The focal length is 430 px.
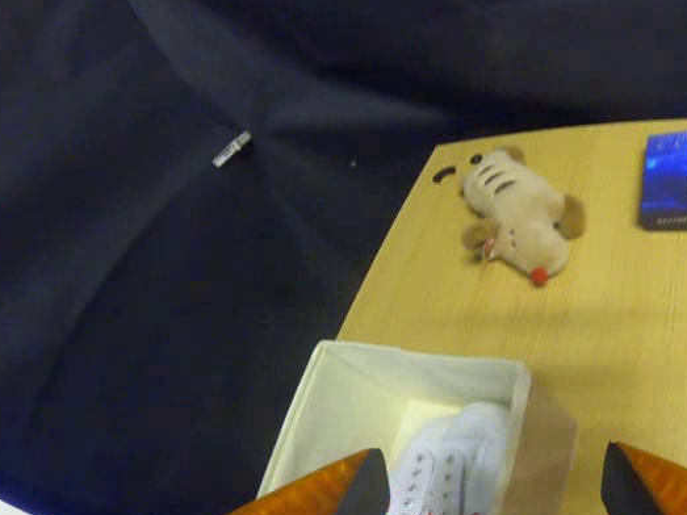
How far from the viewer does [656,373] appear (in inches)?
12.11

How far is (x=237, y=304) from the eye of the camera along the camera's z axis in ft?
3.122

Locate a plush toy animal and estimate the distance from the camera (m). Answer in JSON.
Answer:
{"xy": [516, 212], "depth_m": 0.492}

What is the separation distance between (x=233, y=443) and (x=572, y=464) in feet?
2.473

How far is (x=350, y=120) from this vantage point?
0.951 metres

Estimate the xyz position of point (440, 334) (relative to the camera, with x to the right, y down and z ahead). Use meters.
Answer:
(0.119, 0.111, 0.522)

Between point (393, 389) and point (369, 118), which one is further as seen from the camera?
point (369, 118)

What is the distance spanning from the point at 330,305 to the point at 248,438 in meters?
0.435

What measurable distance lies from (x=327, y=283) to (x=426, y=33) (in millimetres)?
715

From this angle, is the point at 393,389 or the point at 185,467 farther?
the point at 185,467

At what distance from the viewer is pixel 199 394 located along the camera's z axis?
845 millimetres

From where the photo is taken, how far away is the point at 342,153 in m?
1.028

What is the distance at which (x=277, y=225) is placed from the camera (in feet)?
3.453

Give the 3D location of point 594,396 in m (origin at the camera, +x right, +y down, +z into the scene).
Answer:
(0.230, 0.153, 0.338)

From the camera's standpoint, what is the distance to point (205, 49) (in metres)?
0.857

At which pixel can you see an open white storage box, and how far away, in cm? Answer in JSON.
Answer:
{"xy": [535, 455], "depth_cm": 23.8}

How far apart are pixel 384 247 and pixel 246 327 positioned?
0.414 metres

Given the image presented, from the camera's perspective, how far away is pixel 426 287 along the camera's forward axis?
0.600 m

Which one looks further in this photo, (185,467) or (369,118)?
(369,118)
